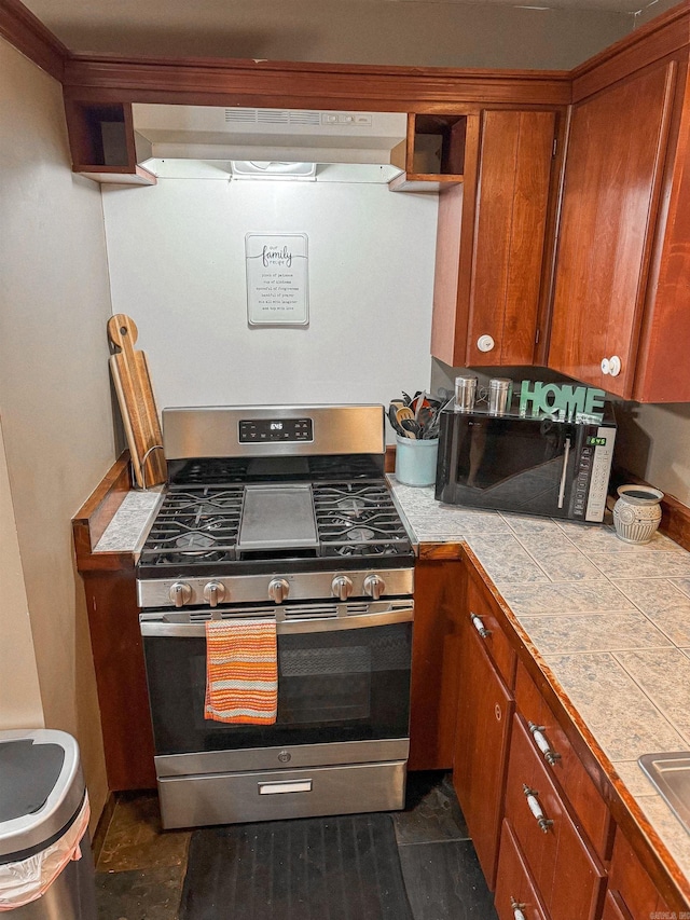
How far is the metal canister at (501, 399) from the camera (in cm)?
185.2
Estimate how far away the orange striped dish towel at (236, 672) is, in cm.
167.5
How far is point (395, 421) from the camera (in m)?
2.18
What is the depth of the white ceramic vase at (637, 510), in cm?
170.1
